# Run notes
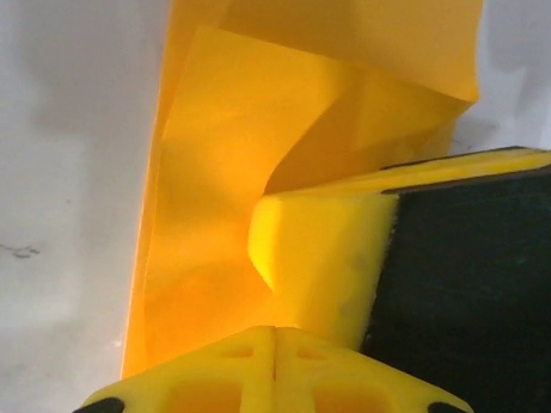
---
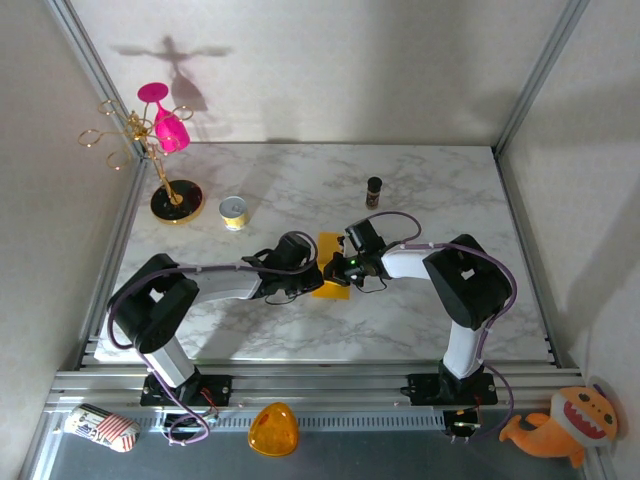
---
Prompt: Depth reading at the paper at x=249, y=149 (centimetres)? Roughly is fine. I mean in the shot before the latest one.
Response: 10

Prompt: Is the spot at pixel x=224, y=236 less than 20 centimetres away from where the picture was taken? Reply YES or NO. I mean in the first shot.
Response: YES

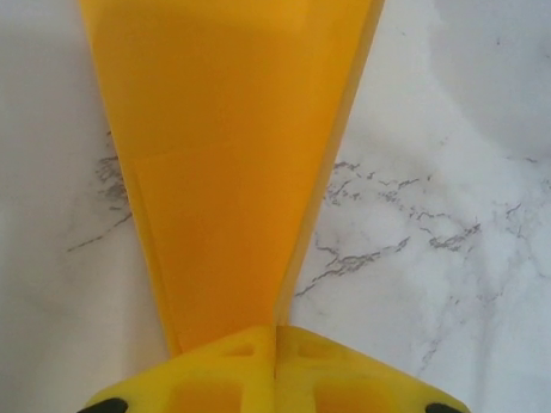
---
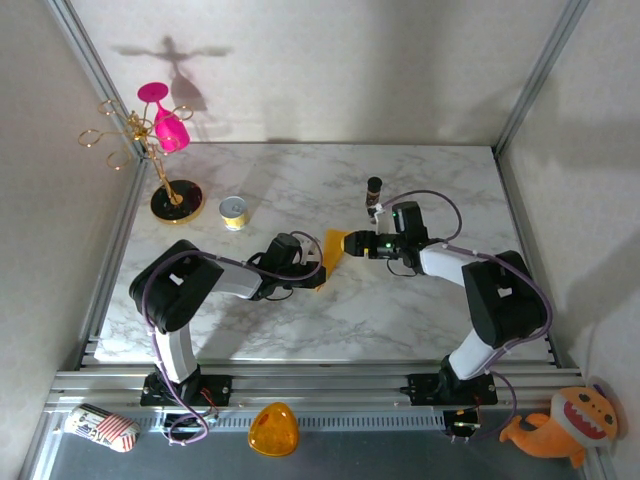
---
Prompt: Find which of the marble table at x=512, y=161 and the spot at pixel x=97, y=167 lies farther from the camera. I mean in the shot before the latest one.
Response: marble table at x=512, y=161

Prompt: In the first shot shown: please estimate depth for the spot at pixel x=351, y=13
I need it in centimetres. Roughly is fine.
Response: 11

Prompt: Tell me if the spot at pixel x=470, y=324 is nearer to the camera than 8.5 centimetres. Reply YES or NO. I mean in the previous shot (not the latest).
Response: NO

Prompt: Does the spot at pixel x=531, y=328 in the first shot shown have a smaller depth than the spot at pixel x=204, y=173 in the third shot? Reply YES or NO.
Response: YES

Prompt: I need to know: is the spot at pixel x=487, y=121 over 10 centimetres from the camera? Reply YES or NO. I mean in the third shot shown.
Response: YES

